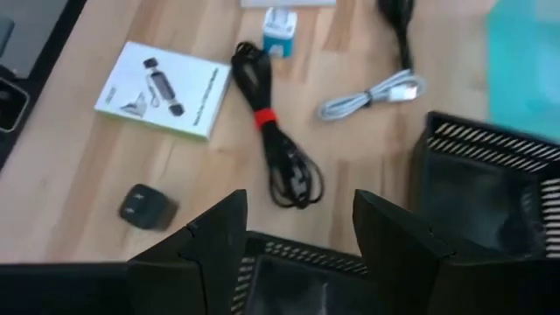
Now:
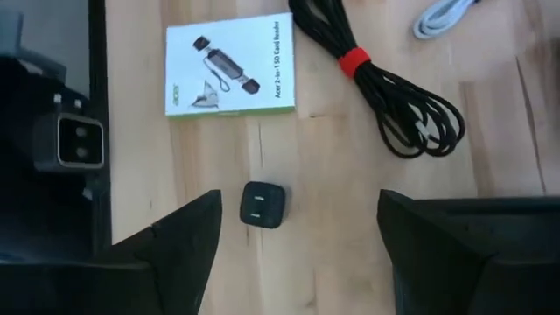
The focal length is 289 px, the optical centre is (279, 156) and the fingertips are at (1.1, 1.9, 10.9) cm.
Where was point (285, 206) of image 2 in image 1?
[163, 214]
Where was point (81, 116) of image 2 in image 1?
[13, 83]
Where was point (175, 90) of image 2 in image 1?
[111, 91]
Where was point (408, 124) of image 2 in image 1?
[286, 179]
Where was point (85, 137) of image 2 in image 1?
[6, 101]
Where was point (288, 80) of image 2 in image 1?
[208, 115]
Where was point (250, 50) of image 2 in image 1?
[188, 82]
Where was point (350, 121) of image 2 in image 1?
[248, 164]
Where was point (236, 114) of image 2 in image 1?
[157, 127]
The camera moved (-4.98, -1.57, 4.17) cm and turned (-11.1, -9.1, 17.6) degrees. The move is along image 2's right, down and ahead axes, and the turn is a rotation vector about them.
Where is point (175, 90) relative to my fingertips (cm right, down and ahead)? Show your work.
Same point in image 1: (111, 91)
Lens distortion: small
With the camera's turn undone = (111, 91) rotated by (11.1, 9.1, -17.6) degrees = (142, 84)
Shift in x = 142 - 175 = -33 px
Pixels from centre = 142 - 279 = -137 px
Depth = (focal length * move right - pixels from centre * move ahead) / shift = (289 * (-4.98) - (-137) * 4.17) / (-33) = (-1439.22 - (-571.29)) / (-33) = -867.93 / (-33) = 26.3 cm
Right of the camera = (x - centre x) * depth / focal length = (175 - 279) * 26.3 / 289 = -9.5 cm
Down from the camera = (y - centre y) * depth / focal length = (90 - 156) * 26.3 / 289 = -6.0 cm
Offset = (right, down, depth) - fingertips = (-9.5, -6.0, 26.3) - (1.1, 1.9, 10.9) = (-10.6, -7.9, 15.4) cm
Between the fingers? no
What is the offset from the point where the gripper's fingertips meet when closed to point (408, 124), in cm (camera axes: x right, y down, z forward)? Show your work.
Same point in image 1: (286, 179)
Lens distortion: small
With the camera's turn undone = (286, 179) rotated by (11.1, 9.1, -17.6) degrees = (330, 113)
Shift in x = 330 - 408 = -78 px
Pixels from centre = 330 - 279 = 51 px
Depth = (focal length * move right - pixels from centre * move ahead) / shift = (289 * (-4.98) - 51 * 4.17) / (-78) = (-1439.22 - 212.67) / (-78) = -1651.89 / (-78) = 21.2 cm
Right of the camera = (x - centre x) * depth / focal length = (408 - 279) * 21.2 / 289 = 9.5 cm
Down from the camera = (y - centre y) * depth / focal length = (124 - 156) * 21.2 / 289 = -2.3 cm
Offset = (right, down, depth) - fingertips = (9.5, -2.3, 21.2) - (1.1, 1.9, 10.9) = (8.4, -4.2, 10.3) cm
Between the fingers? no
